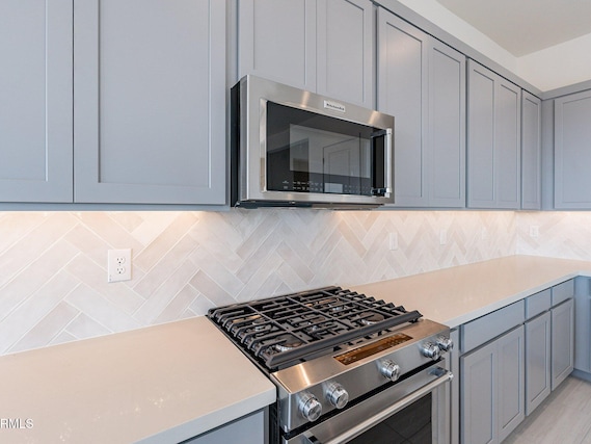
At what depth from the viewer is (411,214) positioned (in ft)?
7.37

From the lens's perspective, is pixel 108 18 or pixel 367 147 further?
pixel 367 147

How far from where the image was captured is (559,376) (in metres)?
2.41

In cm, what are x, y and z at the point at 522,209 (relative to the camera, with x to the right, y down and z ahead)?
(185, -10, 273)

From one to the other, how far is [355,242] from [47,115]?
5.04 ft

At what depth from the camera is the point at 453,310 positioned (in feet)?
4.97

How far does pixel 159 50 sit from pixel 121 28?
0.36 feet

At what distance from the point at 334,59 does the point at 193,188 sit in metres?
0.86

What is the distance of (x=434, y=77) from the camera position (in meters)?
1.88

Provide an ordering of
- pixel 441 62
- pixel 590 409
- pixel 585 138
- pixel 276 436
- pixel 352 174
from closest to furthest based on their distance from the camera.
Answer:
pixel 276 436, pixel 352 174, pixel 441 62, pixel 590 409, pixel 585 138

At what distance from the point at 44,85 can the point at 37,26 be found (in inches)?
5.7

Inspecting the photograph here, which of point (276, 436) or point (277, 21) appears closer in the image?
point (276, 436)

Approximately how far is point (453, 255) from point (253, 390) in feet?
7.25

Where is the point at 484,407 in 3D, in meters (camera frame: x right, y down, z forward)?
(0.93, 0.91, 1.65)

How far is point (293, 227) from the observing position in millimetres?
1678

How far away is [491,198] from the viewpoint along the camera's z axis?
2.36 meters

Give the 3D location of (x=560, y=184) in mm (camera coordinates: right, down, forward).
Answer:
(2279, -322, 2884)

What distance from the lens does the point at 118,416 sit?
0.73 metres

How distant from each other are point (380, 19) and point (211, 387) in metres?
1.69

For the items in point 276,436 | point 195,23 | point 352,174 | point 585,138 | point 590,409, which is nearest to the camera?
point 276,436

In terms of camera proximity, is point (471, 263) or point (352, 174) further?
point (471, 263)

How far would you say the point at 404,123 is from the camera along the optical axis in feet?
5.63

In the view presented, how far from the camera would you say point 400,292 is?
71.6 inches
